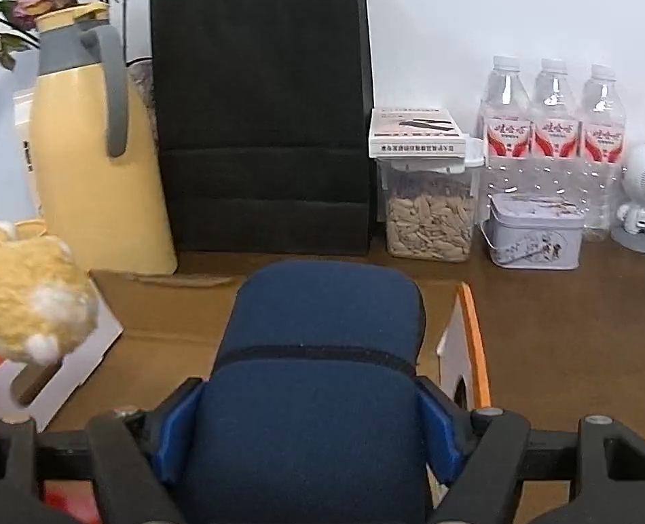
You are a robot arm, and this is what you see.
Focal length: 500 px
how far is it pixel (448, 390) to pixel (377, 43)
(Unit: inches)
17
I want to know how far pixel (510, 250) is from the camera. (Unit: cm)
53
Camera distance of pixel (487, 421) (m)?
0.09
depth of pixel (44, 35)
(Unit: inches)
16
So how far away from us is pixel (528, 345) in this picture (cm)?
41
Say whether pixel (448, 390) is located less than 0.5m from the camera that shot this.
yes
